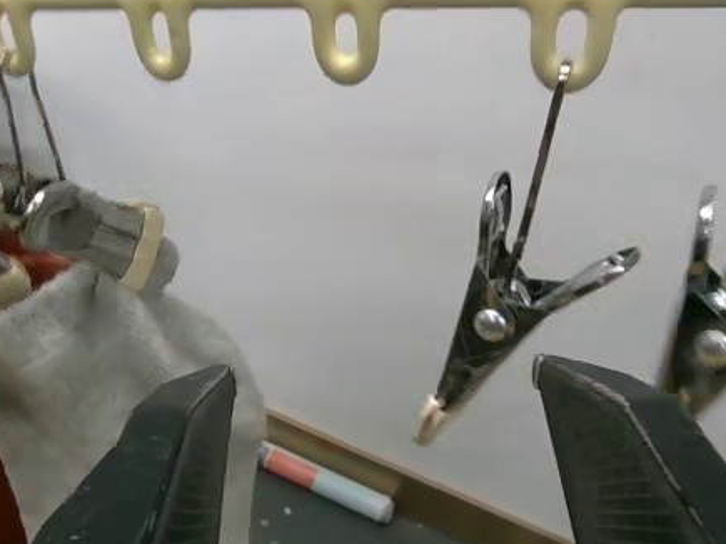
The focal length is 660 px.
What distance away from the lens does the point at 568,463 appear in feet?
0.316

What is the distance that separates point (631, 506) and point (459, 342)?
0.130m

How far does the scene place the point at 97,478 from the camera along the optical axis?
7.0 cm

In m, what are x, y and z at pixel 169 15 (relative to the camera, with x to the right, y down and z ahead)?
(-0.046, -0.061, 0.157)

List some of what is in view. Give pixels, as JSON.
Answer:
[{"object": "free clip", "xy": [506, 316]}]

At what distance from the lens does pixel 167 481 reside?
0.068 meters

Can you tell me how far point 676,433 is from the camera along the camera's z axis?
75 mm

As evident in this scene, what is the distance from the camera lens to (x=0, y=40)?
6.18 inches

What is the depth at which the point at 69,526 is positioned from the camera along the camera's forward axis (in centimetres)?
6.3

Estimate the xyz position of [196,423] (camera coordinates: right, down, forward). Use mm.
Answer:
(-21, 19, 79)

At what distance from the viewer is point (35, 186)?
6.26 inches

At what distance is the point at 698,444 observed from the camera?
73mm

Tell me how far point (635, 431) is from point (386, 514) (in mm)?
1090

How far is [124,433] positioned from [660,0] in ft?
0.395
